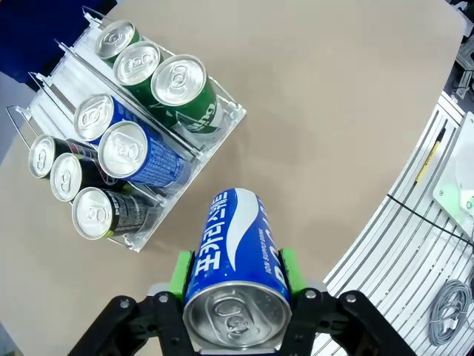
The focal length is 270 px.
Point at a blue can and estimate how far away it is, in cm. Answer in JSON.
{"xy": [134, 153], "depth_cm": 22.1}
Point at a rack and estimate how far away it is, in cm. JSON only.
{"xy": [79, 76], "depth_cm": 39.9}
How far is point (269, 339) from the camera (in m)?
0.108
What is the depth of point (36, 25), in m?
0.310
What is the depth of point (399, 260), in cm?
43.8
